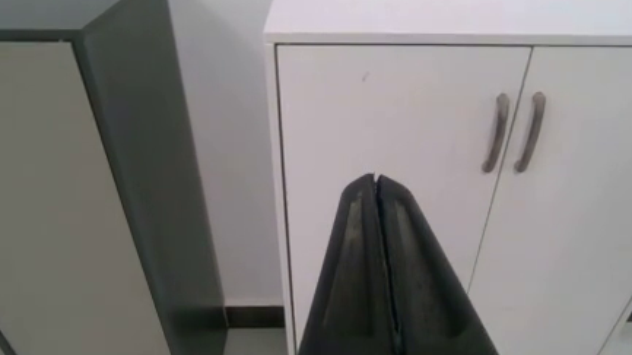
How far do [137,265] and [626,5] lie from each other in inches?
27.75

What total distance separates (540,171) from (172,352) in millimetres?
621

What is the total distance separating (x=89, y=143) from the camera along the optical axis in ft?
1.842

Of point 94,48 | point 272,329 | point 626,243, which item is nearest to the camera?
point 94,48

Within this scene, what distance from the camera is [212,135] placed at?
0.906 meters

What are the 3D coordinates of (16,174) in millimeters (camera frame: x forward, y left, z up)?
(590, 351, 2)

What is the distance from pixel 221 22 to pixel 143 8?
14.6 centimetres

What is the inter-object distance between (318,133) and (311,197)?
0.297ft

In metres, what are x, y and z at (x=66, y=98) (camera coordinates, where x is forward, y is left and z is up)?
(0.532, 0.262, 0.082)

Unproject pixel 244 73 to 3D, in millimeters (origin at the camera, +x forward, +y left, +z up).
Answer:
(837, 120, 172)

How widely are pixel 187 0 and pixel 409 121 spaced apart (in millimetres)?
431

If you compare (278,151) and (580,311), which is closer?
(278,151)

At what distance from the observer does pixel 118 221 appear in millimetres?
625

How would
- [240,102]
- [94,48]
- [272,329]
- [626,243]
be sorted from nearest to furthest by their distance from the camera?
[94,48]
[626,243]
[240,102]
[272,329]

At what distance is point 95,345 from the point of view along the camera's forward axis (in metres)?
0.783

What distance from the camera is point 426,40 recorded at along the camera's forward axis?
0.490 m

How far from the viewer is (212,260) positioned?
102.7 cm

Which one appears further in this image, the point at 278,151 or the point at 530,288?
the point at 530,288

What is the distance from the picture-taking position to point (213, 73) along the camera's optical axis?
2.747 ft

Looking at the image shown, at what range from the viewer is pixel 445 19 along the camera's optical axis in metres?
0.526

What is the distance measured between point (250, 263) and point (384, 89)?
2.232 ft

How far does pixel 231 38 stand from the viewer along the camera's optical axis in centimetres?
80.4

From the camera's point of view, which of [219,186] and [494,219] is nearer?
[494,219]
